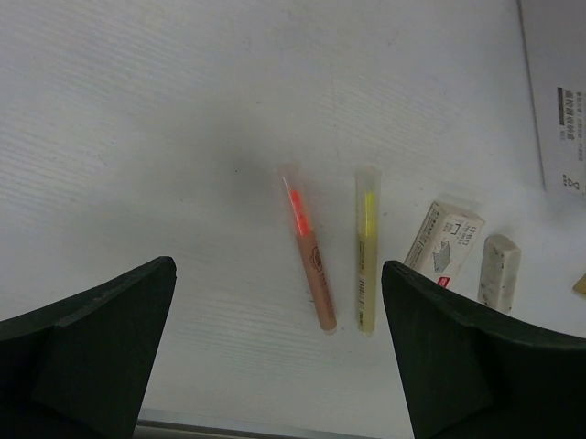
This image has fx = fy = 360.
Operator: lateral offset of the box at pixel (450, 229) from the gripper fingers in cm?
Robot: 10.0 cm right.
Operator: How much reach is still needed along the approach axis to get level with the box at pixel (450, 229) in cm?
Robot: 4.9 cm.
